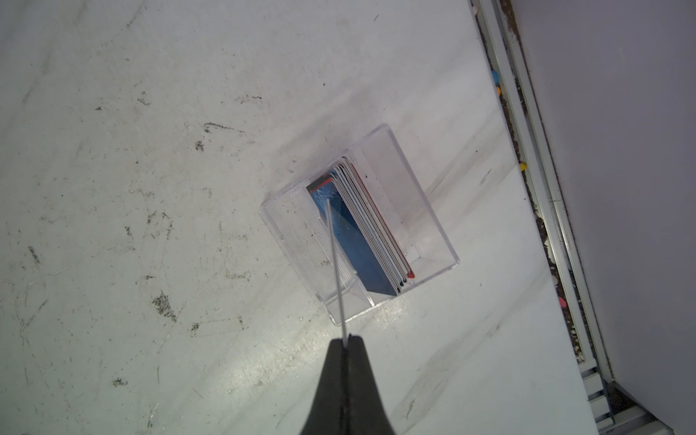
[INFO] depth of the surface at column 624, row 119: 19.8 cm
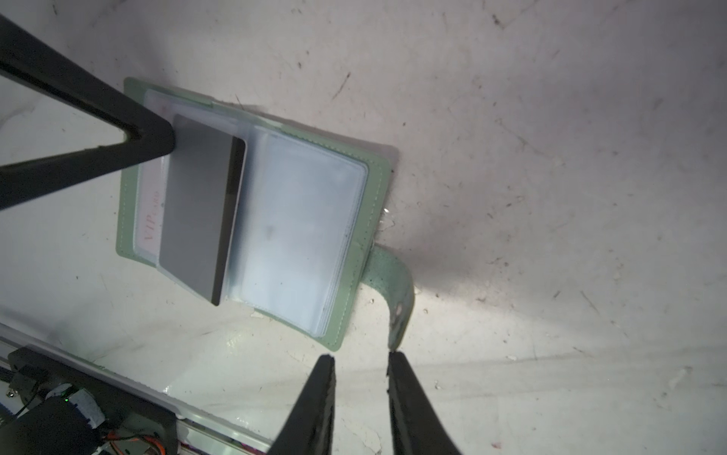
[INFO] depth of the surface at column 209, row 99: 13.4 cm
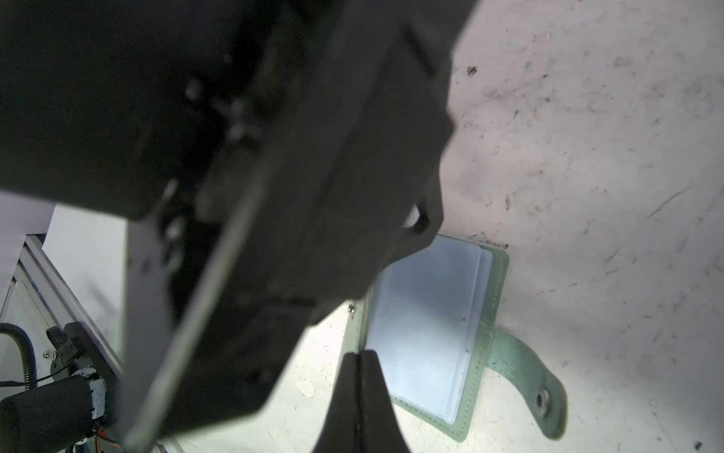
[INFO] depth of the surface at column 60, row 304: 34.2 cm
